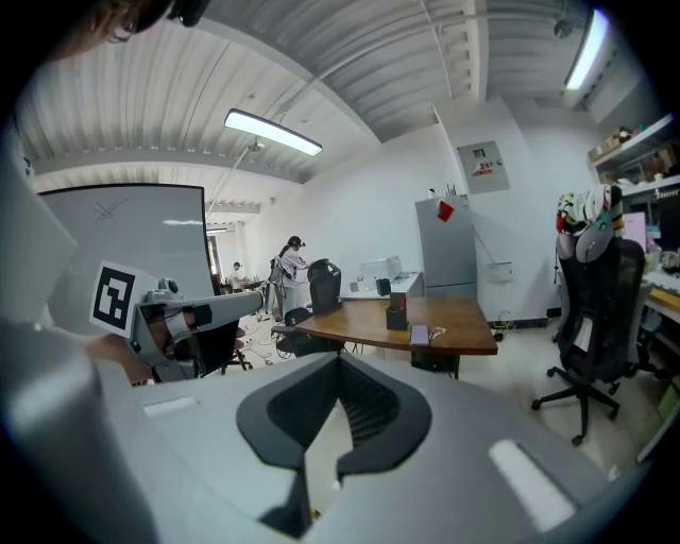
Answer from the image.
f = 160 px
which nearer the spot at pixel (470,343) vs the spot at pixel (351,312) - the spot at pixel (470,343)
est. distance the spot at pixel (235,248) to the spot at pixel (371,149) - 14.5 feet
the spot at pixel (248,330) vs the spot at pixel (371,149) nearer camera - the spot at pixel (371,149)
